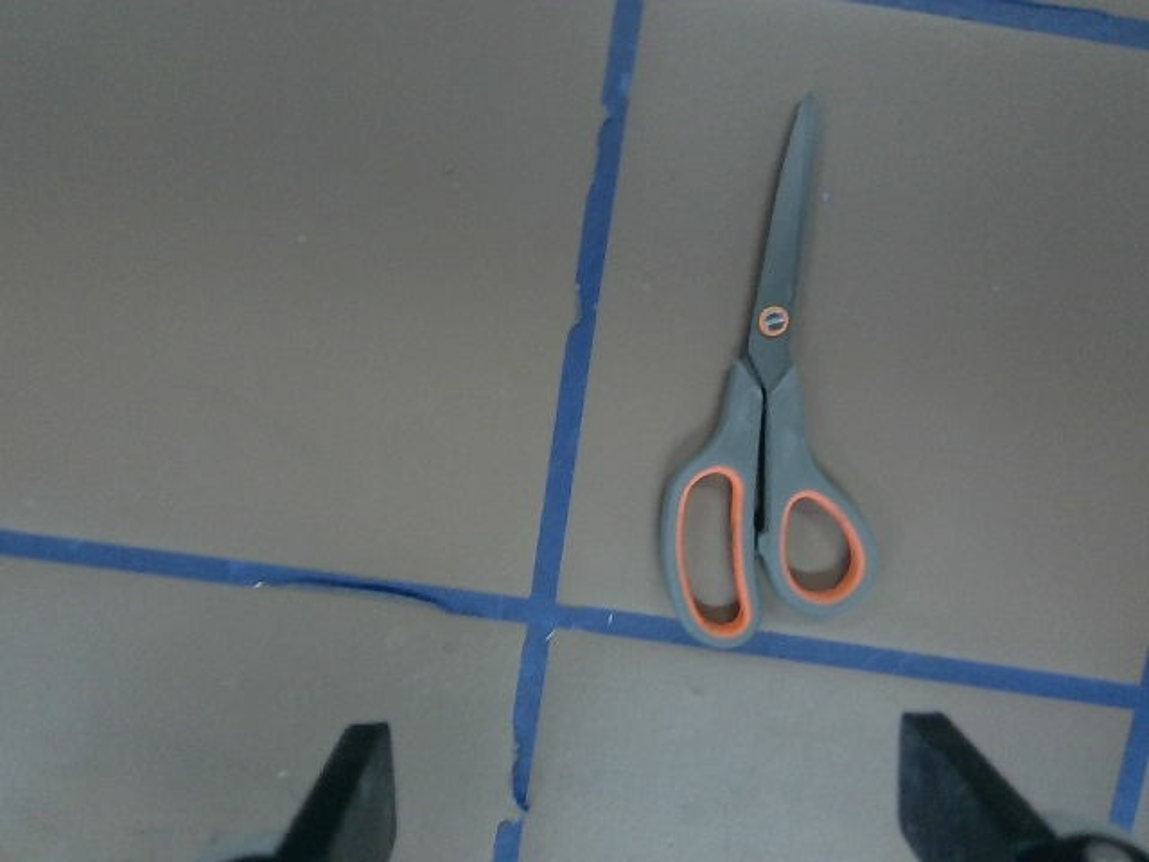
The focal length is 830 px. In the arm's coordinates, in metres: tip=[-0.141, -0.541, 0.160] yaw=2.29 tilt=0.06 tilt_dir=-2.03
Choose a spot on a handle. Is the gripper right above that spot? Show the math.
Handle: pixel (727, 458)
Where the gripper would land: (623, 567)
Error right in the picture ≈ 0.038 m
Error up in the picture ≈ 0.041 m
Picture right, in the arm's axes = (cos(yaw), sin(yaw)) = (cos(2.29), sin(2.29)) = (-0.659, 0.752)
Picture up, in the arm's axes = (-sin(yaw), cos(yaw)) = (-0.752, -0.659)
Move = error right · picture right + error up · picture up = 0.038 · (-0.659, 0.752) + 0.041 · (-0.752, -0.659) = (-0.056, 0.002) m
Goal = tip + move = (-0.141, -0.541) + (-0.056, 0.002) = (-0.197, -0.539) m
Length of the move = √((-0.056)² + 0.002²) = 0.056 m
Lined up (within 0.02 m)? 0.056 ≥ 0.02, so no
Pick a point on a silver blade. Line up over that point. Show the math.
Silver blade: pixel (767, 354)
Where the gripper would land: (623, 567)
Error right in the picture ≈ 0.053 m
Error up in the picture ≈ 0.079 m
Picture right, in the arm's axes = (cos(yaw), sin(yaw)) = (cos(2.29), sin(2.29)) = (-0.659, 0.752)
Picture up, in the arm's axes = (-sin(yaw), cos(yaw)) = (-0.752, -0.659)
Move = error right · picture right + error up · picture up = 0.053 · (-0.659, 0.752) + 0.079 · (-0.752, -0.659) = (-0.094, -0.012) m
Goal = tip + move = (-0.141, -0.541) + (-0.094, -0.012) = (-0.235, -0.553) m
Length of the move = √((-0.094)² + (-0.012)²) = 0.095 m
Lined up before moving (within 0.02 m)? 0.095 ≥ 0.02, so no
